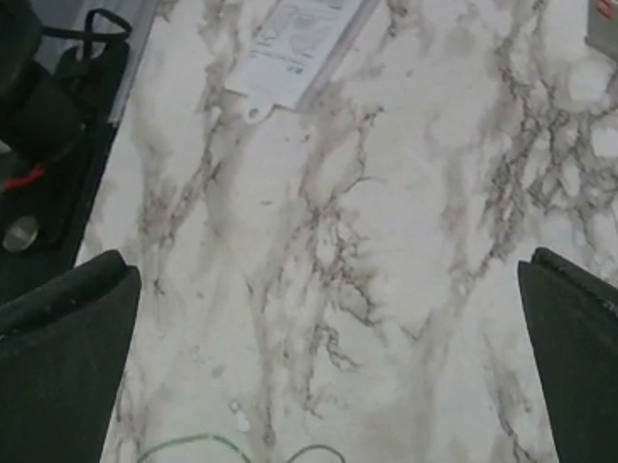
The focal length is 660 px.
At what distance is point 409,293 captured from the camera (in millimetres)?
368

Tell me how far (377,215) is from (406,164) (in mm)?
38

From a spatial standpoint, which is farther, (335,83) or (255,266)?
(335,83)

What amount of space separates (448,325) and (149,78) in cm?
33.3

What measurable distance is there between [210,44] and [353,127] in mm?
170

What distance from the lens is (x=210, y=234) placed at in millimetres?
444

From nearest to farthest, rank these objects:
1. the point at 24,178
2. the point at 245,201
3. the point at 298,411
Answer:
the point at 298,411, the point at 245,201, the point at 24,178

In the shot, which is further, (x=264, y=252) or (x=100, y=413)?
(x=264, y=252)

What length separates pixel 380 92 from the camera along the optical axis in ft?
1.450

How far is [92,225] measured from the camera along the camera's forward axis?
492 mm

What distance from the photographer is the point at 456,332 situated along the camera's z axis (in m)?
0.348

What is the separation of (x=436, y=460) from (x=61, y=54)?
1.583 feet

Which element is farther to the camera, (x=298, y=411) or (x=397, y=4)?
(x=397, y=4)

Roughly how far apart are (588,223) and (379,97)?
0.165 m

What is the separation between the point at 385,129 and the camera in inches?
16.78

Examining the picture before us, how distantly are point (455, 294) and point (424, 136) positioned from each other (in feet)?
0.357

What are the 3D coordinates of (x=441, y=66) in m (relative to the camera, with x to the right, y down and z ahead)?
(0.089, -0.110, 0.431)

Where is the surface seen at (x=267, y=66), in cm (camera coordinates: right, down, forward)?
(-3.1, -12.3, 48.9)

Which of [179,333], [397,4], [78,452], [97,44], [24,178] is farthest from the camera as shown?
[97,44]

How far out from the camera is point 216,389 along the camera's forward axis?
39.0 cm

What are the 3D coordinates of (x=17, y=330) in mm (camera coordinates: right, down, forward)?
(-43, 14, 102)

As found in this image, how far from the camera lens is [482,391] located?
32.9 cm

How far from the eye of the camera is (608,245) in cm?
33.5
